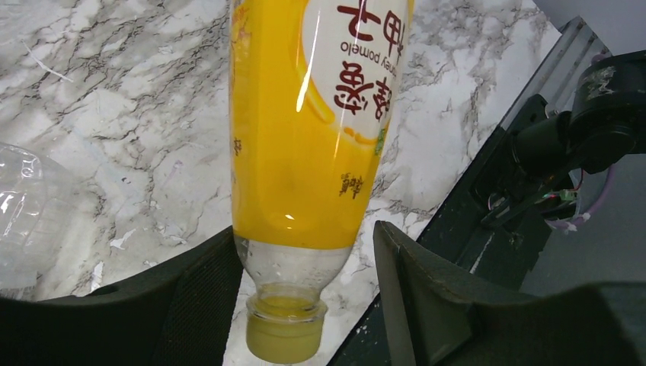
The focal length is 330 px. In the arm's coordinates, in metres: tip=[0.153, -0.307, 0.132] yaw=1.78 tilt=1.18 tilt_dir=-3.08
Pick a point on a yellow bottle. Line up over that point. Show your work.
Yellow bottle: pixel (312, 137)
Spot straight below the gripper: (309, 228)
Gap right in the image ≈ -0.016 m
Gap up in the image ≈ 0.019 m
Image right, in the arm's axes = (cos(yaw), sin(yaw)) = (cos(1.78), sin(1.78)) = (-0.208, 0.978)
Image up, in the arm's axes = (-sin(yaw), cos(yaw)) = (-0.978, -0.208)
Move = gap right × image right + gap up × image up = -0.016 × (-0.208, 0.978) + 0.019 × (-0.978, -0.208) = (-0.015, -0.020) m
Target = tip + move = (0.153, -0.307) + (-0.015, -0.020) = (0.138, -0.327) m
Distance to move = √((-0.015)² + (-0.020)²) = 0.025 m
Lined up to begin with (within 0.02 m)? 0.025 ≥ 0.02, so no
